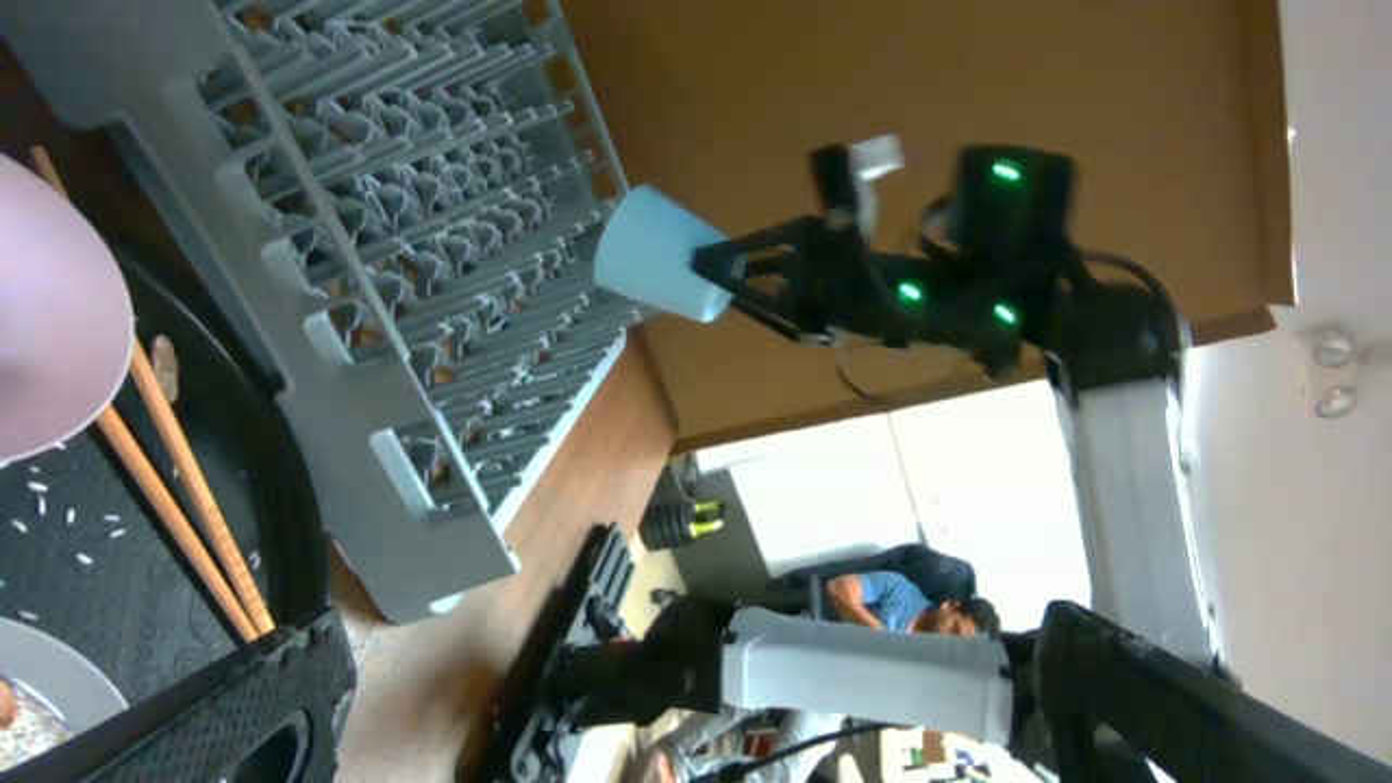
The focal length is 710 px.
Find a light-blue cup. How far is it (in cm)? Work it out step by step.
Position in the image: (655, 235)
Edges: (648, 303), (692, 213)
Apparent size = sqrt((692 - 648)^2 + (303 - 213)^2) = 100 px
Physical size ≈ 6.7 cm
Distance = focal length * physical size / apparent size = 710 * 6.7 / 100 = 47.6 cm
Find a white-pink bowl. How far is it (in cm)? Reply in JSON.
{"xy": [66, 296], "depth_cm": 28.2}
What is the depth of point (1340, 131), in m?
1.847
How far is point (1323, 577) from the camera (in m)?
2.294
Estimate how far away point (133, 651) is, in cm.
30.2
